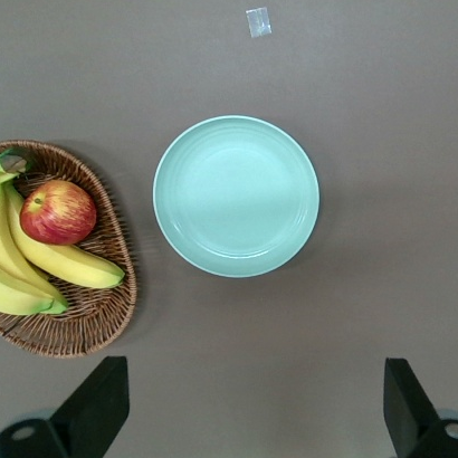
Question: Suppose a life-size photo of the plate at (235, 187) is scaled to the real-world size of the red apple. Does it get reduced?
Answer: yes

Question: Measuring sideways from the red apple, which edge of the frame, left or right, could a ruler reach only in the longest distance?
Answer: right

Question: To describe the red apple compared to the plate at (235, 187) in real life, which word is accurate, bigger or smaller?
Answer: smaller

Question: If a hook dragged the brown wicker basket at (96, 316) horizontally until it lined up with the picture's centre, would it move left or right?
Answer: right

